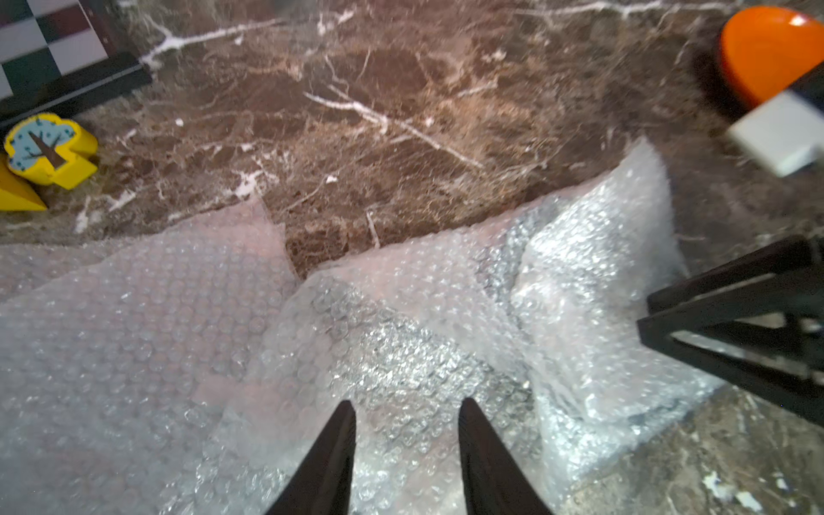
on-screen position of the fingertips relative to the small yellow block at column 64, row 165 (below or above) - Below
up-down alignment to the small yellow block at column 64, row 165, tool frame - 0.044 m up
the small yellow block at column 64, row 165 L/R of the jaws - Left
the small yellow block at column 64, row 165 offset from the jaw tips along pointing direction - 0.151 m
